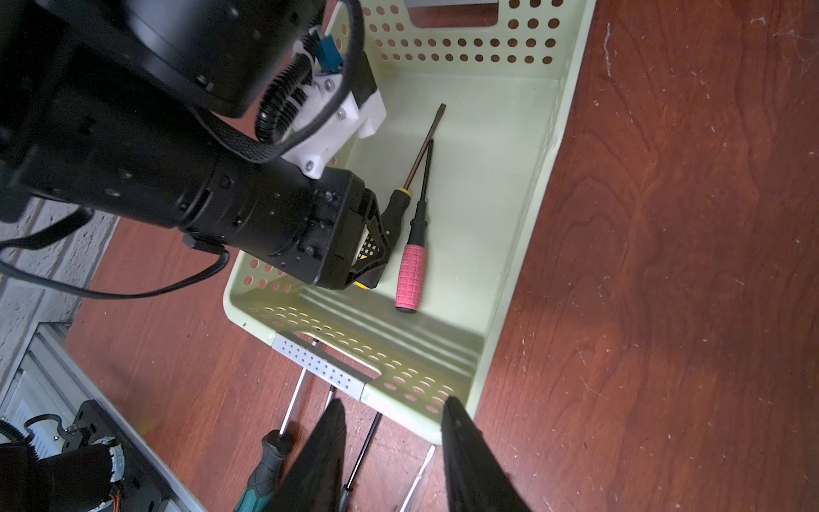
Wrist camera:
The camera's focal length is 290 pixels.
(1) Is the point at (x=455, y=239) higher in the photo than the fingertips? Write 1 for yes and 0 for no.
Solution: 1.
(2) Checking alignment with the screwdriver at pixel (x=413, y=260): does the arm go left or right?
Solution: Right, no doubt.
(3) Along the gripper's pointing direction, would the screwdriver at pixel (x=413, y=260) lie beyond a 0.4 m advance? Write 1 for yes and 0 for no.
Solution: 0
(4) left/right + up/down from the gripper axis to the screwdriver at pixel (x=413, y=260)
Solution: Move the gripper 0.012 m to the right and 0.031 m down.
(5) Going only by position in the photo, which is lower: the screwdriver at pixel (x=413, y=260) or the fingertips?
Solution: In the photo, the fingertips appear lower than the screwdriver at pixel (x=413, y=260).
